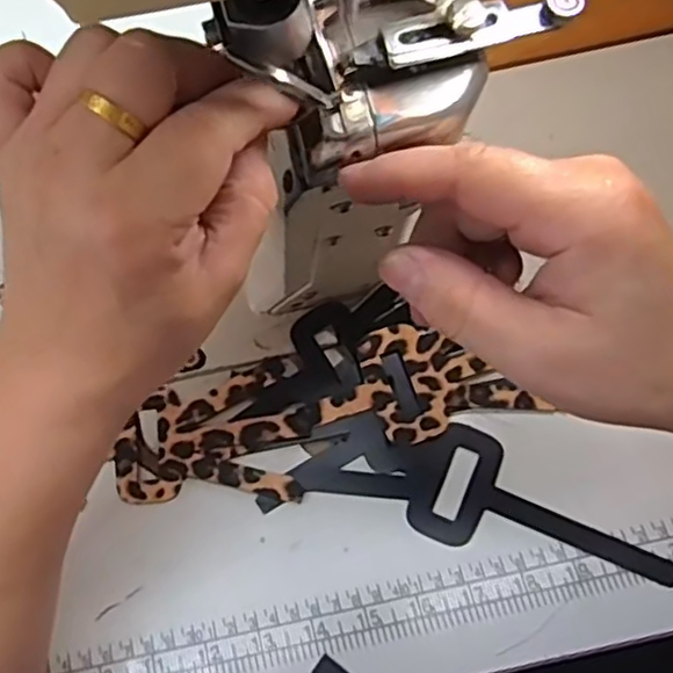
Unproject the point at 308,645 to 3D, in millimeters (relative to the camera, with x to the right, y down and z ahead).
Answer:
(-14, 144, 347)

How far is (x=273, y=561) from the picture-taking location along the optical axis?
0.361 meters

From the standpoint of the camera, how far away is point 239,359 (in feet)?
1.267

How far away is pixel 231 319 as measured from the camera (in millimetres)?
389

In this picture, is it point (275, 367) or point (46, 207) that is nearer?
point (46, 207)

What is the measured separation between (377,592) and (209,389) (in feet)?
0.427

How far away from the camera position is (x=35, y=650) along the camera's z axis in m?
0.276

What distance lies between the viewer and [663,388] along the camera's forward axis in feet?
0.707

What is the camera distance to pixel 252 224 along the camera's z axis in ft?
0.750

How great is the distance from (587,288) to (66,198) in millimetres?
140

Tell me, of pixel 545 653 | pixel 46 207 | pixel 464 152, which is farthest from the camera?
pixel 545 653

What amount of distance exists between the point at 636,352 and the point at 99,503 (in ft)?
0.877

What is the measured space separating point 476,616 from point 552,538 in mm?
53

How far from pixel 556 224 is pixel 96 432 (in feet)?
0.497

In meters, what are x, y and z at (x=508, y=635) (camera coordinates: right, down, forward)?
(0.079, 0.138, 0.352)

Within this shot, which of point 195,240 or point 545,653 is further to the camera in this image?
point 545,653

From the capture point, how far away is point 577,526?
372 millimetres

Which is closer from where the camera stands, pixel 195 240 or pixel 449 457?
pixel 195 240

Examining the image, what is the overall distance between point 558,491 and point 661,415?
6.45 inches

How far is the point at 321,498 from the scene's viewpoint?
0.372 m

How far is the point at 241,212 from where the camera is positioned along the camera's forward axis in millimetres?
227

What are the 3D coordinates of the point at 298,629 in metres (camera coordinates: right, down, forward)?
(-0.018, 0.138, 0.350)

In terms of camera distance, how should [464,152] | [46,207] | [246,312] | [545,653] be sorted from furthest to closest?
[246,312] → [545,653] → [464,152] → [46,207]
